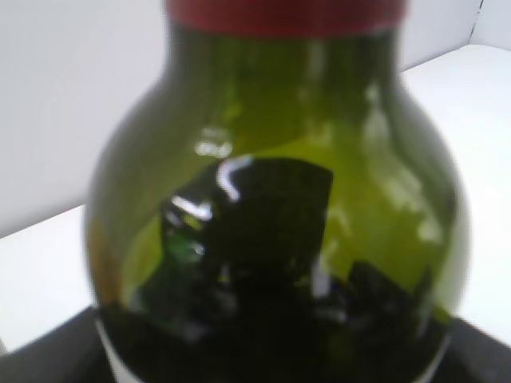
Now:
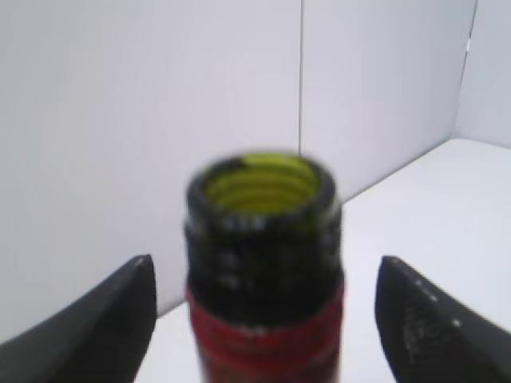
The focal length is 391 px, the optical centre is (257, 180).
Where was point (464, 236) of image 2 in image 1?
[485, 132]
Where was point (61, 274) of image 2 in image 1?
[34, 121]
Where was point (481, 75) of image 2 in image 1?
out of view
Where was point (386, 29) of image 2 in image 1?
out of view
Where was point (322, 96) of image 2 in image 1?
out of view
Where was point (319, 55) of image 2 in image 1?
out of view
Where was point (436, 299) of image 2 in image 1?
on the gripper
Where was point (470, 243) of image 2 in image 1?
[492, 138]
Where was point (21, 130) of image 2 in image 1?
out of view
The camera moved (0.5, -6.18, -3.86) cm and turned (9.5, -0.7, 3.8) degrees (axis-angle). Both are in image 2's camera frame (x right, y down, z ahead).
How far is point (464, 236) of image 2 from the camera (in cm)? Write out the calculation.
Match in image 1: (485, 132)
Lens distortion: small
Without the rotation = (485, 132) rotated by (-9.5, 0.7, -3.8) degrees = (488, 182)
Shift in y = 182 − 236 = -54 px
Pixels from centre = 182 − 180 = 2 px
Depth = (focal length × move down − pixels from centre × move ahead) ÷ shift = (391 × (-6.18) − 2 × (-3.86)) ÷ (-54) = (-2416.38 − (-7.72)) ÷ (-54) = -2408.66 ÷ (-54) = 44.6 cm
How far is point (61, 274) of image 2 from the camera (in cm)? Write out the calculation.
Match in image 1: (34, 121)
Lens distortion: small
Without the rotation = (34, 121) rotated by (-9.5, 0.7, -3.8) degrees = (41, 201)
Shift in y = 201 − 274 = -73 px
Pixels from centre = 201 − 180 = 21 px
Depth = (focal length × move down − pixels from centre × move ahead) ÷ shift = (391 × (-6.18) − 21 × (-3.86)) ÷ (-73) = (-2416.38 − (-81.06)) ÷ (-73) = -2335.32 ÷ (-73) = 32.0 cm
